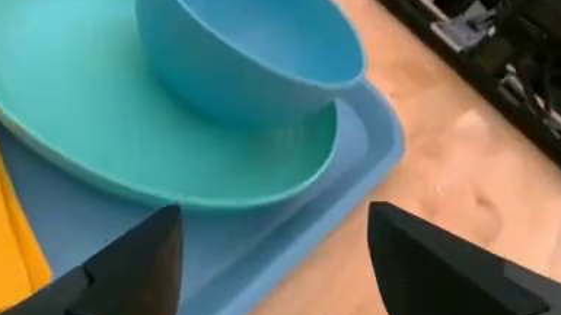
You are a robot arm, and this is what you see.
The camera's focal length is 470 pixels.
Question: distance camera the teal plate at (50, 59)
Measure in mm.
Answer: Approximately 254 mm

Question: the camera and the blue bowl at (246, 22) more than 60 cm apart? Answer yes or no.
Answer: No

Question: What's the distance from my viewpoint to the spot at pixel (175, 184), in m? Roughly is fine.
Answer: Approximately 0.25 m

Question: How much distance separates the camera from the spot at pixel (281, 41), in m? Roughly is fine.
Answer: Approximately 0.33 m

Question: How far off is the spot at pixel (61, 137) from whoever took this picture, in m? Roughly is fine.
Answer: Approximately 0.22 m

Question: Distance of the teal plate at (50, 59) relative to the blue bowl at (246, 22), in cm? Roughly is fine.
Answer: Approximately 14 cm

